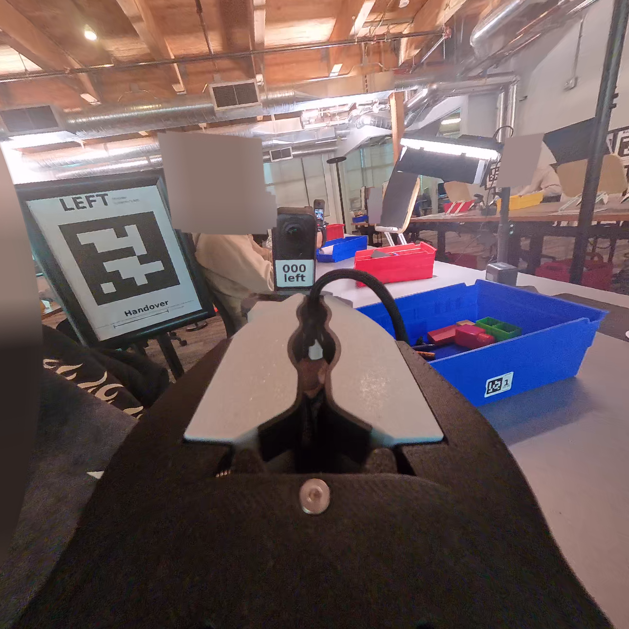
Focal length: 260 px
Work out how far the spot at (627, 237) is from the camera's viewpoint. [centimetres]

about 138.9 cm

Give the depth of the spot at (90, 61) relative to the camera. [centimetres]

about 350.1 cm

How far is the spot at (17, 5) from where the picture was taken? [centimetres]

about 266.9 cm

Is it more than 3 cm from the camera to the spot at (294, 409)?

yes

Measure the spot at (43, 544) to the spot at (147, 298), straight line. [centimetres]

about 43.6 cm

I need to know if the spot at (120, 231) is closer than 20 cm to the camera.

no

